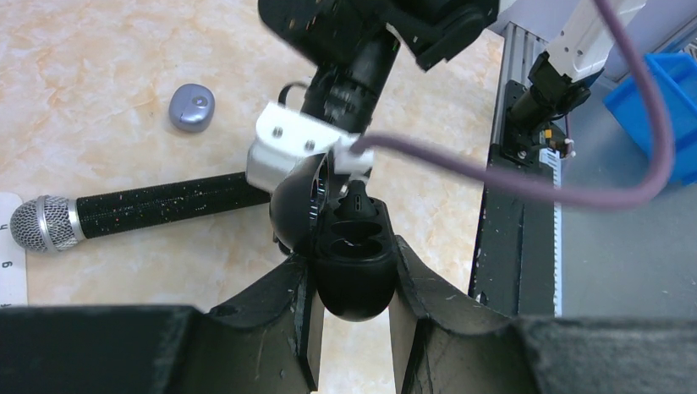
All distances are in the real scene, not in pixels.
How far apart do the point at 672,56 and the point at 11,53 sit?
1073 millimetres

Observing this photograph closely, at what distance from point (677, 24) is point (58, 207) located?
3.500 ft

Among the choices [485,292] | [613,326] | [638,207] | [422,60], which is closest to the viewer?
[613,326]

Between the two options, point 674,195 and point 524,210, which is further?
point 674,195

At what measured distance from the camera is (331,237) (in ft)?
0.37

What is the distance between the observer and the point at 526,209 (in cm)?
53.8

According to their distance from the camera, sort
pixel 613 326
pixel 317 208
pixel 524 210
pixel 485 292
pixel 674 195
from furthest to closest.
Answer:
pixel 674 195
pixel 524 210
pixel 485 292
pixel 317 208
pixel 613 326

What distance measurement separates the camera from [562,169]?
611 millimetres

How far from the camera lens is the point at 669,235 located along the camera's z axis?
0.61 metres

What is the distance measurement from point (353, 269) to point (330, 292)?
0.01 metres

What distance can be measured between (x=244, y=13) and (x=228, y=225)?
1.189 feet

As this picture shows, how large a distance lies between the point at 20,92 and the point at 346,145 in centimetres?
41.4

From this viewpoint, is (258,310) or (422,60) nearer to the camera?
(258,310)

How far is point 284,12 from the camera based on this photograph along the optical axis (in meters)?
0.22

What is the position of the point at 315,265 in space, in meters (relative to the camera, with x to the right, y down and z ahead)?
(-0.010, 0.020, 0.109)

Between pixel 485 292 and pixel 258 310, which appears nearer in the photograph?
pixel 258 310

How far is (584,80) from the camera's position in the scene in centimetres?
50.0

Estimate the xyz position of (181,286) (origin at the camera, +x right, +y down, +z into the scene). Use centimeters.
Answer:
(-16.3, 8.7, 35.7)

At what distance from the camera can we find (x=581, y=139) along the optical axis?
670mm

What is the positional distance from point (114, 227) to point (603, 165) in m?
0.75

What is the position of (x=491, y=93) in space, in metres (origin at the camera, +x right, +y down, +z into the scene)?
(0.263, -0.190, 0.662)

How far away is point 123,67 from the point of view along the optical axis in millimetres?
458

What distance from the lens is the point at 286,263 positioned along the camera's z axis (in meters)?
0.11
